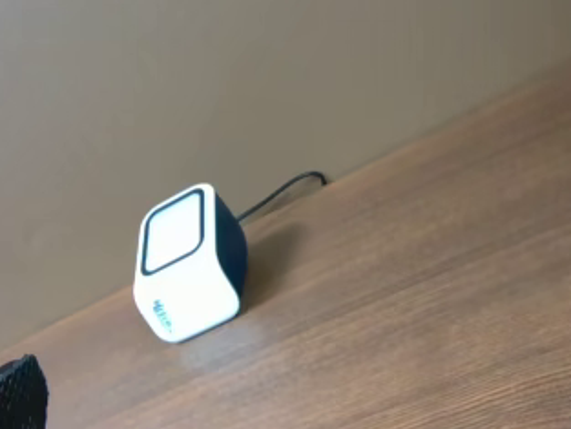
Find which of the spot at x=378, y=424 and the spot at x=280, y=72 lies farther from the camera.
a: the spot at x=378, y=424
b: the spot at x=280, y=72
b
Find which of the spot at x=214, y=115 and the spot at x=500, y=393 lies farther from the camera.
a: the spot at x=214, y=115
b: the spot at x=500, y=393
a
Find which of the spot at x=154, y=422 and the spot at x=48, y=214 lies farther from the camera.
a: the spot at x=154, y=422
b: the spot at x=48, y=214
b
